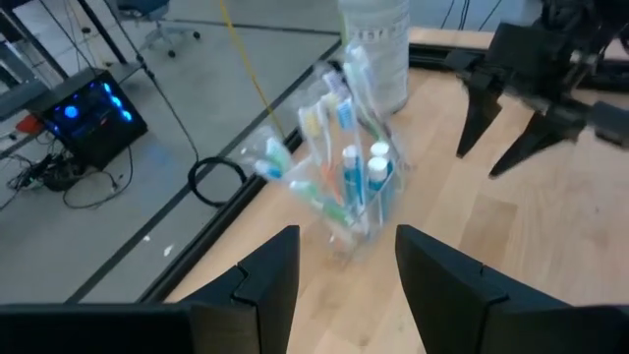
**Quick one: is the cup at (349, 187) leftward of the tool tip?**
no

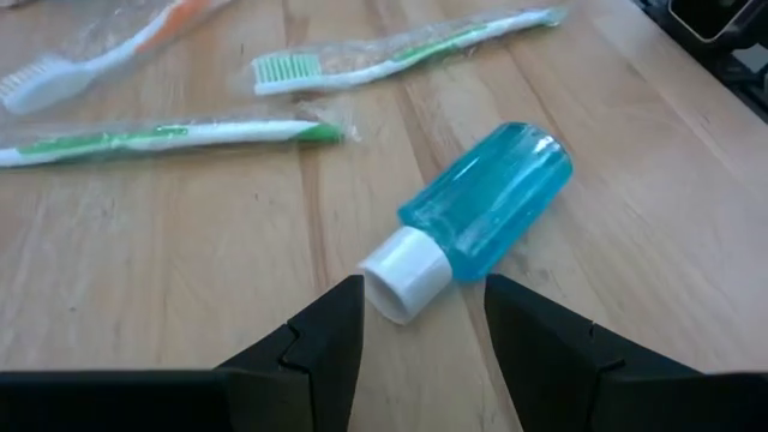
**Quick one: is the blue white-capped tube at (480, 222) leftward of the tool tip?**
no

